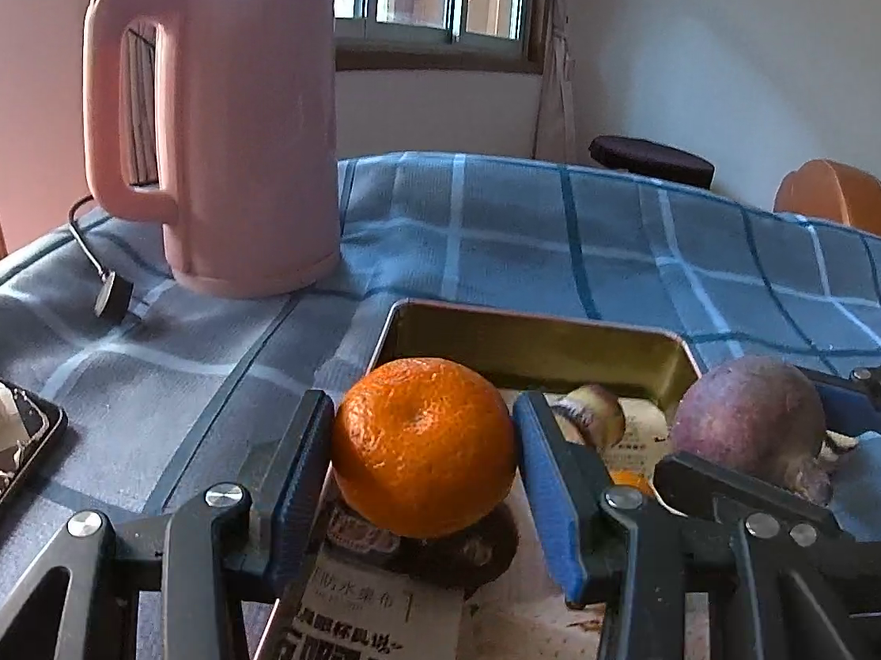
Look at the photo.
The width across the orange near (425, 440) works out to 0.041 meters.
